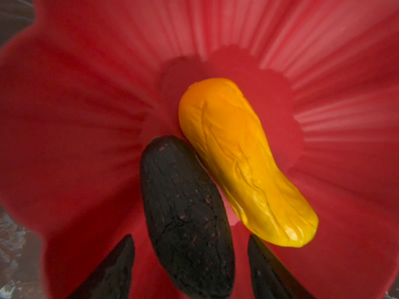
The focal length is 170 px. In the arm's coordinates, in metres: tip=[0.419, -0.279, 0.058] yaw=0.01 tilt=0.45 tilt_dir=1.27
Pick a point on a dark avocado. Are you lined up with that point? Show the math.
Dark avocado: pixel (186, 211)
Where the gripper would land: (189, 246)
Offset right in the picture ≈ -0.003 m
Offset up in the picture ≈ 0.022 m
Picture right, in the arm's axes = (cos(yaw), sin(yaw)) = (cos(0.01), sin(0.01)) = (1.000, 0.010)
Picture up, in the arm's axes = (-sin(yaw), cos(yaw)) = (-0.010, 1.000)
Move = offset right * picture right + offset up * picture up = -0.003 * (1.000, 0.010) + 0.022 * (-0.010, 1.000) = (-0.003, 0.022) m
Target = tip + move = (0.419, -0.279) + (-0.003, 0.022) = (0.416, -0.257) m
Distance to move = sqrt((-0.003)^2 + 0.022^2) = 0.022 m
Lined up (within 0.02 m)? 0.022 >= 0.02, so no
